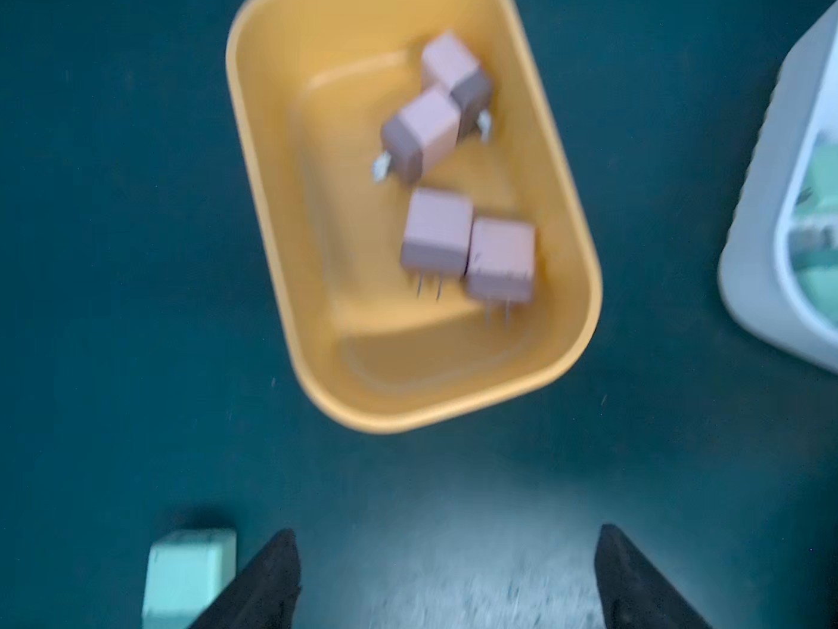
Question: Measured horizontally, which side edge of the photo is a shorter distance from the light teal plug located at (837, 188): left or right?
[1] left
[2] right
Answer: 2

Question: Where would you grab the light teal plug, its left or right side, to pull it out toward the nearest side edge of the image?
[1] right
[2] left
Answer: 1

